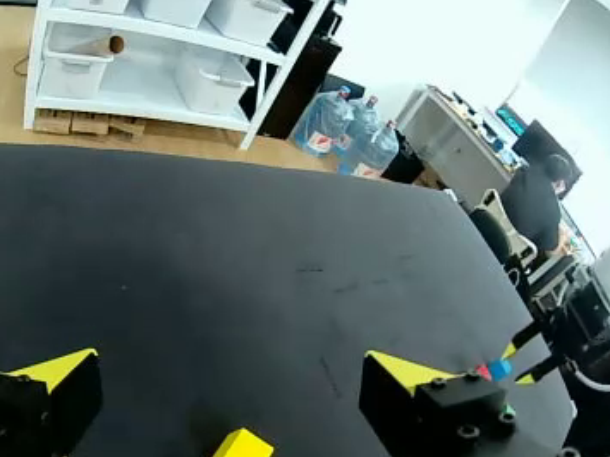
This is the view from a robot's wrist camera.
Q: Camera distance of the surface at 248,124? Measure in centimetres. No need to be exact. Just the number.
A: 182
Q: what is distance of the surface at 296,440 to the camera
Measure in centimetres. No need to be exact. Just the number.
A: 28
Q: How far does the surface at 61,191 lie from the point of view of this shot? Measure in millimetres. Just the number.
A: 300
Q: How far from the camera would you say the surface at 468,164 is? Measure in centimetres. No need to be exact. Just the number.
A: 314
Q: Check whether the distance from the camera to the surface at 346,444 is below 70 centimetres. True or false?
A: True.
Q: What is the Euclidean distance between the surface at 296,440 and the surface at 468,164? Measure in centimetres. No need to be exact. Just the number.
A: 335
